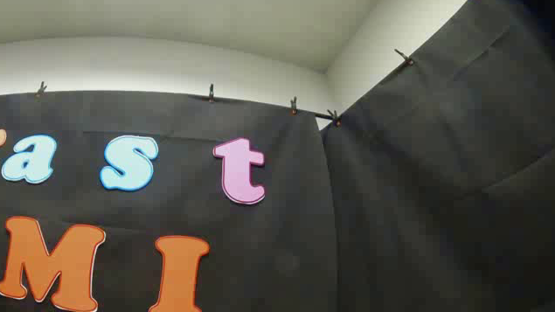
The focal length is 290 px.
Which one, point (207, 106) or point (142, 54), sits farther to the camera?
point (142, 54)

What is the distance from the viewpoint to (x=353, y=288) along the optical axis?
793mm

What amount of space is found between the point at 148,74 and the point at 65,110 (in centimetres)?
99.7

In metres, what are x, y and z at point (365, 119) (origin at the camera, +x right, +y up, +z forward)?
(0.375, 0.183, 1.104)

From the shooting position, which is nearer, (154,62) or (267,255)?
(267,255)

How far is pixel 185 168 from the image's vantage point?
870mm

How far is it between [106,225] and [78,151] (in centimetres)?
32.1

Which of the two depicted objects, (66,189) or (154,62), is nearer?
(66,189)

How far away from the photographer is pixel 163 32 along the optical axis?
6.588 feet

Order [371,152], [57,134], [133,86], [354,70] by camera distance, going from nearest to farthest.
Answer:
1. [57,134]
2. [371,152]
3. [133,86]
4. [354,70]

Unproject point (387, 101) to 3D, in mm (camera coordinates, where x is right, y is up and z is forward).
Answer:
(459, 261, 1034)

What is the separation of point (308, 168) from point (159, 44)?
173.8 cm

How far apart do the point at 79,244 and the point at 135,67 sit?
1563 millimetres

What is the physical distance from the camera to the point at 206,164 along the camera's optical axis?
0.908 meters

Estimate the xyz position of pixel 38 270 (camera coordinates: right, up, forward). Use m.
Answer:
(-0.657, -0.350, 0.494)

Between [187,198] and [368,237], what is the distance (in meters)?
0.615

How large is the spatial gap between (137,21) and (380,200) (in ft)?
7.301

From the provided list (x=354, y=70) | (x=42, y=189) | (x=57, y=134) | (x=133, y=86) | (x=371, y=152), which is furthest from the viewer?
(x=354, y=70)

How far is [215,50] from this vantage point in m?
2.137

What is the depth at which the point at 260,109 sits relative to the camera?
3.833ft

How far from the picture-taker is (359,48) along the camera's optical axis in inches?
76.67

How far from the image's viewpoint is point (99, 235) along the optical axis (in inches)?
25.01

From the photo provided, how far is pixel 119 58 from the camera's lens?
169.9 cm
